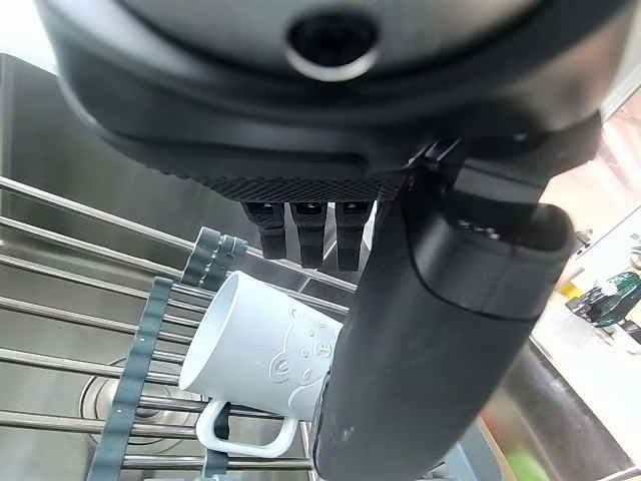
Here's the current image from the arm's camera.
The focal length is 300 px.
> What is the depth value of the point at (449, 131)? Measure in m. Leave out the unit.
0.052
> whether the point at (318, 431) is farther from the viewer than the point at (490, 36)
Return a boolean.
true
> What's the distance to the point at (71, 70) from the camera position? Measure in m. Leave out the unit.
0.047
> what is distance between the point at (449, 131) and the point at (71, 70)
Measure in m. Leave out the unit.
0.062
